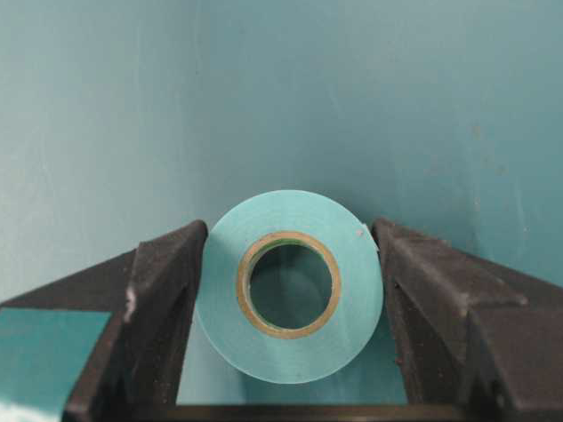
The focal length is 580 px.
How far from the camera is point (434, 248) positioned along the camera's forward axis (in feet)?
0.415

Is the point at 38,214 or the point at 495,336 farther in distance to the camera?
the point at 38,214

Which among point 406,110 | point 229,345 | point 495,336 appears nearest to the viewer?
point 495,336

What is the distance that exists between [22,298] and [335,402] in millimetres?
101

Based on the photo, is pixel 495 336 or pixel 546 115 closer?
pixel 495 336

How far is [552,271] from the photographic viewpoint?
0.164 meters

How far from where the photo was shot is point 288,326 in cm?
17.0

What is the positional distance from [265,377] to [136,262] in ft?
0.185

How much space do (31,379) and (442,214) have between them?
125 millimetres

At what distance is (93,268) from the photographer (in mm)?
112

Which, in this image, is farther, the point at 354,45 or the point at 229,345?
the point at 354,45

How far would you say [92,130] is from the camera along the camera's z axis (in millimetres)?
187

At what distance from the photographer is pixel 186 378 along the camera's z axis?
0.172m

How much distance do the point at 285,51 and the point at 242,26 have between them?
0.016m

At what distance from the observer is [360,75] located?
0.179 m

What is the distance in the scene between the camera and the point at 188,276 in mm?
133

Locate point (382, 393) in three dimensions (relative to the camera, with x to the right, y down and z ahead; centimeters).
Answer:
(2.9, 5.2, 16.5)

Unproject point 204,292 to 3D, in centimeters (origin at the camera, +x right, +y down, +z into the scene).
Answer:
(-2.1, 2.2, 15.8)

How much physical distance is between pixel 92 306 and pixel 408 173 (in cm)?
10.9

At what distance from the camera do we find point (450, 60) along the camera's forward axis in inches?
6.95

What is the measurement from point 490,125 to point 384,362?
0.251 ft

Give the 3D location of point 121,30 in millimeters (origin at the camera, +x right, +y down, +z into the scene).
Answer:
(-53, -59, 190)

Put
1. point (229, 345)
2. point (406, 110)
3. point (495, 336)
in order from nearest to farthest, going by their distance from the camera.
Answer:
point (495, 336) → point (229, 345) → point (406, 110)
